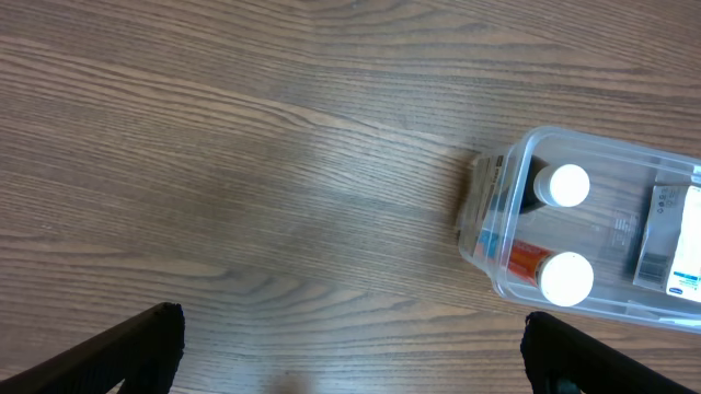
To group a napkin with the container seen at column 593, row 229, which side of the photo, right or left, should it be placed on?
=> Right
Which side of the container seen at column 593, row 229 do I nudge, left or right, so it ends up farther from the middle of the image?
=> Left
